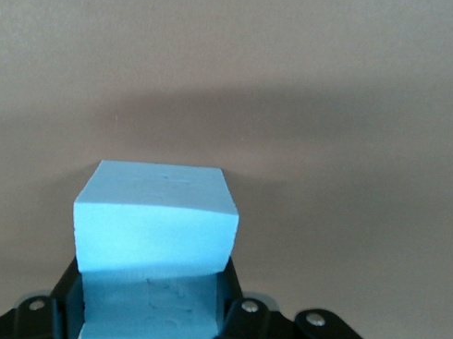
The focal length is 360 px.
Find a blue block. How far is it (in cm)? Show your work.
Location: (154, 224)
Edge pixels: (77, 251), (228, 257)
Span in the image = √((228 − 77)² + (257 − 251)²) = 151 px
Actual span ≈ 5.7 cm
Depth = focal length × actual span ÷ span in the image = 360 × 5.7 ÷ 151 = 13.6 cm
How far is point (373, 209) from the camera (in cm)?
19.7
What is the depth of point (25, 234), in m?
0.191
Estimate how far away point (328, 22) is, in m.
0.174
